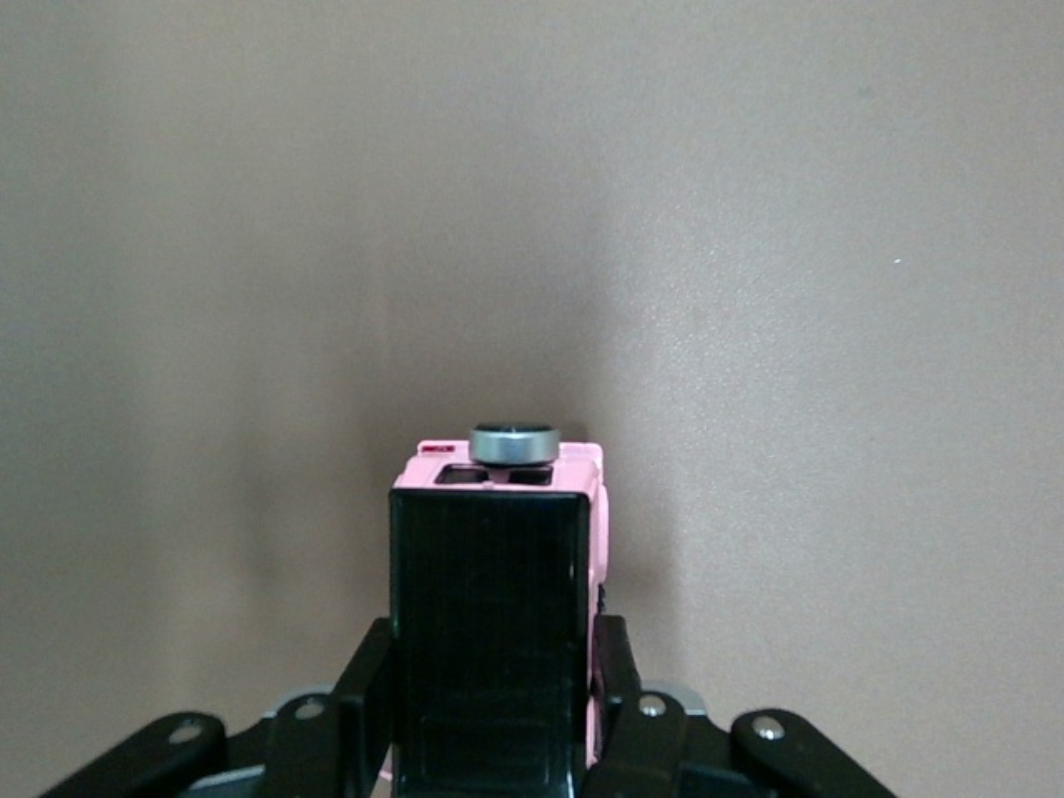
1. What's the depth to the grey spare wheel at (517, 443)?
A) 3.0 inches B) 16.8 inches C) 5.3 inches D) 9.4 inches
C) 5.3 inches
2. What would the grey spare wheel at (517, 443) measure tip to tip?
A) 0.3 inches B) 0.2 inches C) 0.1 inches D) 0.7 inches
D) 0.7 inches
